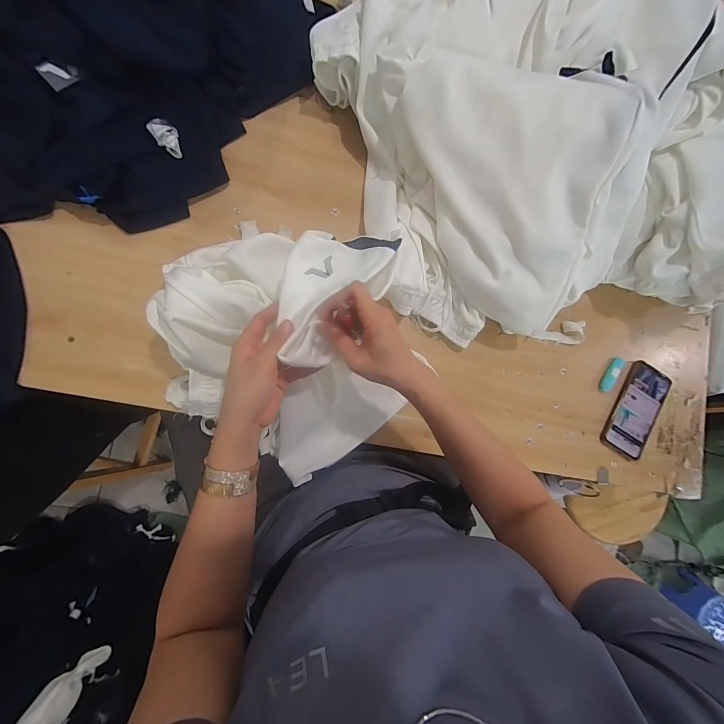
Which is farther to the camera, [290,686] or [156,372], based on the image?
[156,372]

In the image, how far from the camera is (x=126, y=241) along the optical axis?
468 millimetres

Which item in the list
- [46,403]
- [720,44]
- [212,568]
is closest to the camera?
[212,568]

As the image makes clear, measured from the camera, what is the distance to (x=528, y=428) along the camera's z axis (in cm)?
55.2

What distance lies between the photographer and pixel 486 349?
0.55m

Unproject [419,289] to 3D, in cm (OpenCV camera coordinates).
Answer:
(8.0, -10.0, 45.2)

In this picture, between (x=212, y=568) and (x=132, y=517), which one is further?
(x=132, y=517)

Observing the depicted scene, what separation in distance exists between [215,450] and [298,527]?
0.15 meters

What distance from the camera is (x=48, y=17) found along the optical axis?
0.35 meters

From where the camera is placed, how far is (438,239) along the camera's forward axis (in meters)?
0.47

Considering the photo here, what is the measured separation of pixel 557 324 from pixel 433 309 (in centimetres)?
23.4

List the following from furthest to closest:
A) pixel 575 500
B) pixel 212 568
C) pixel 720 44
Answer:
pixel 575 500, pixel 720 44, pixel 212 568

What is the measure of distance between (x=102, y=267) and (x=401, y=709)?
57.1cm

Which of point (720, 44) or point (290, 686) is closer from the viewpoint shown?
point (290, 686)

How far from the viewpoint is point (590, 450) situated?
1.847 feet

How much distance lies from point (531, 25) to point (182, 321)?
56.8 cm

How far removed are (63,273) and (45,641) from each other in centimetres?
104.2

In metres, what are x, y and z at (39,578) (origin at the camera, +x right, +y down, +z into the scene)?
(-0.898, 0.603, 0.938)

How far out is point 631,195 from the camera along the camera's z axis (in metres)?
0.40

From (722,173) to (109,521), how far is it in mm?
1610

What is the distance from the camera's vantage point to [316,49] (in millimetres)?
444

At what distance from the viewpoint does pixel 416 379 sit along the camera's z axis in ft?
1.12

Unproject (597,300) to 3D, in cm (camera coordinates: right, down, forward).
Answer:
(41.8, -11.0, 58.0)
